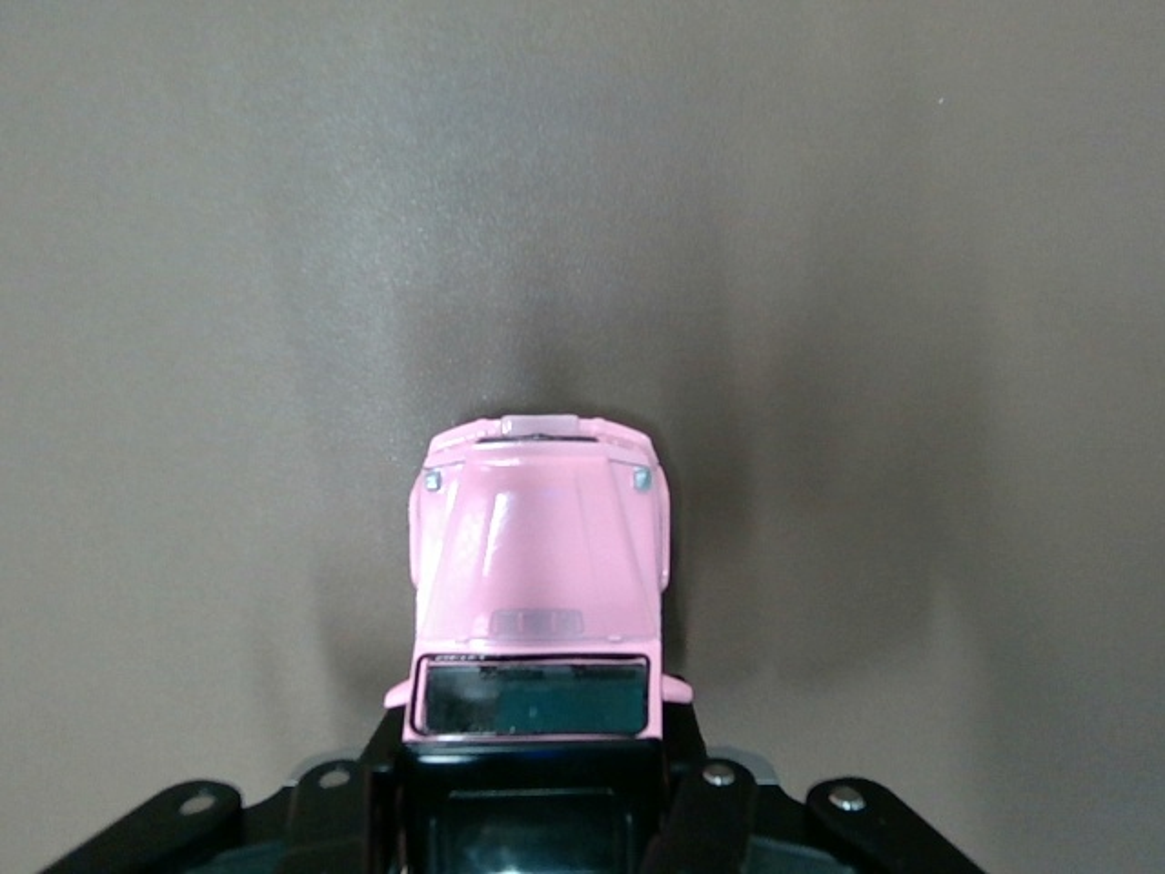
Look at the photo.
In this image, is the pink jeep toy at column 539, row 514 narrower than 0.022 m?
No

